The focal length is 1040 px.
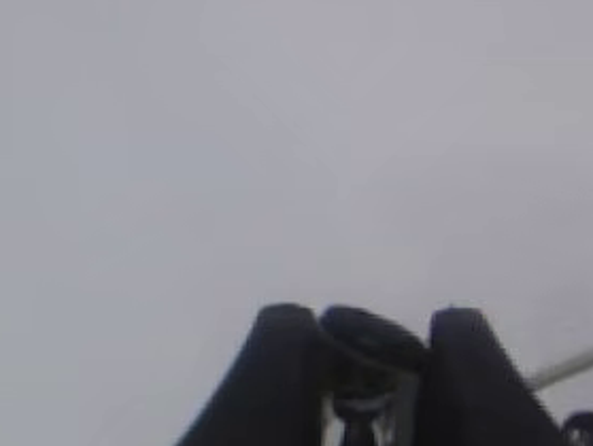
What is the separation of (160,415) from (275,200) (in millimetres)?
110

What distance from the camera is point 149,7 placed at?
536mm

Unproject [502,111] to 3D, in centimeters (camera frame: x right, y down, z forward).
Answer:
(10.0, -5.4, 50.0)

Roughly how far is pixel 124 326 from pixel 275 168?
10.1 cm

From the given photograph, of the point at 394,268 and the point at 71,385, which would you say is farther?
the point at 394,268

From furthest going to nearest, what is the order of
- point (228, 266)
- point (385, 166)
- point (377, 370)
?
point (385, 166), point (228, 266), point (377, 370)

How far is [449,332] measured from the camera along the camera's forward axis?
0.366 feet

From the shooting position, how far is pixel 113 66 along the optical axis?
506mm

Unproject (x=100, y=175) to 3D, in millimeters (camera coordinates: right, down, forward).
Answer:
(-85, -21, 462)

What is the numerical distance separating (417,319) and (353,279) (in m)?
0.031

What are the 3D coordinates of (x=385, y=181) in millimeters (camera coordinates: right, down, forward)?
(40, -18, 466)

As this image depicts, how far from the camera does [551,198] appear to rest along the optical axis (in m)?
0.465

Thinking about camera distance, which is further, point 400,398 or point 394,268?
point 394,268

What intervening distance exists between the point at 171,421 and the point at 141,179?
0.385 ft

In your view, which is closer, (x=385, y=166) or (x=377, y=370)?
(x=377, y=370)

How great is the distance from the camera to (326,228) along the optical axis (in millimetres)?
448

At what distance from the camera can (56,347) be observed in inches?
16.00

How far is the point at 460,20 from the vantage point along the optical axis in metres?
0.543

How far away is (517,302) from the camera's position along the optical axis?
0.428 metres

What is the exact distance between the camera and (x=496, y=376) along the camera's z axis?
10.0 cm

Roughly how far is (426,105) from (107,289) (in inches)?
6.97

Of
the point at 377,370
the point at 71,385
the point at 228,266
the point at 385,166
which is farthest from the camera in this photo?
the point at 385,166

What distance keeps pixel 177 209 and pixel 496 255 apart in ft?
0.450
